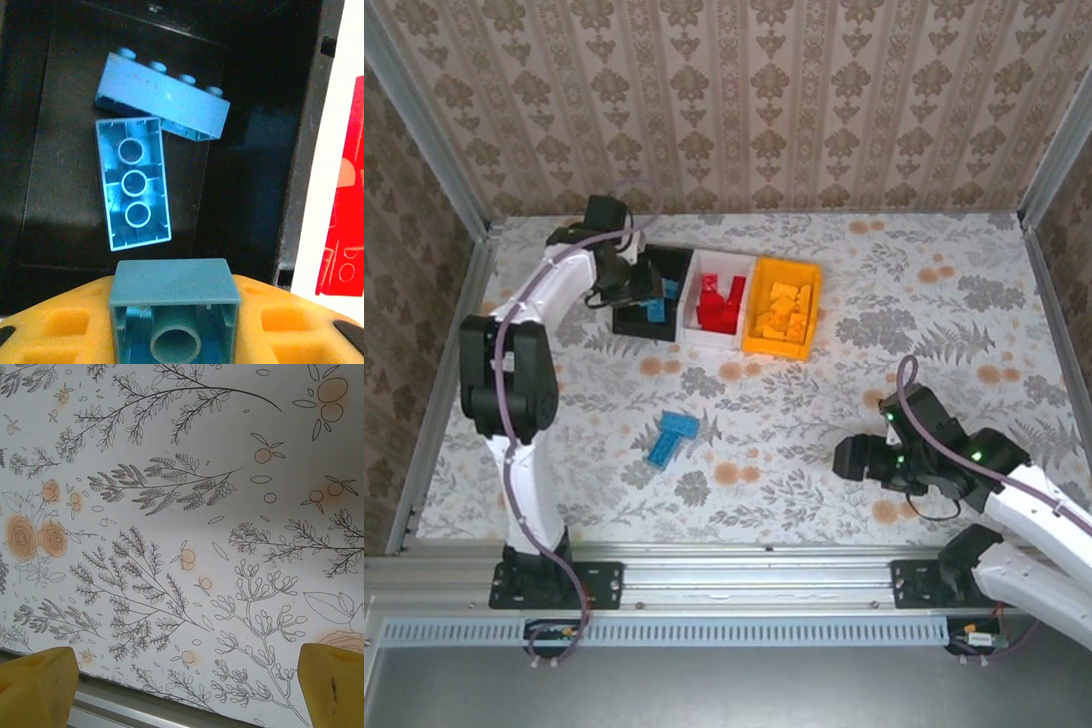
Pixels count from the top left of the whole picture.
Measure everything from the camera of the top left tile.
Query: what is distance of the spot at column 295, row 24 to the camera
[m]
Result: It's about 0.125 metres away.
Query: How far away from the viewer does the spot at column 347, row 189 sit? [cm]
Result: Roughly 18.6 centimetres from the viewpoint.
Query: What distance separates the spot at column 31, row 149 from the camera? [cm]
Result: 14.2 centimetres or so.
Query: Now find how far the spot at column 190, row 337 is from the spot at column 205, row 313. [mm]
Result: Roughly 8 millimetres in a straight line.
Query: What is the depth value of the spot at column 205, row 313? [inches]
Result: I'd estimate 3.4 inches.
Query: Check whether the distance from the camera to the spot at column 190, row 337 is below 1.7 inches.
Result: No
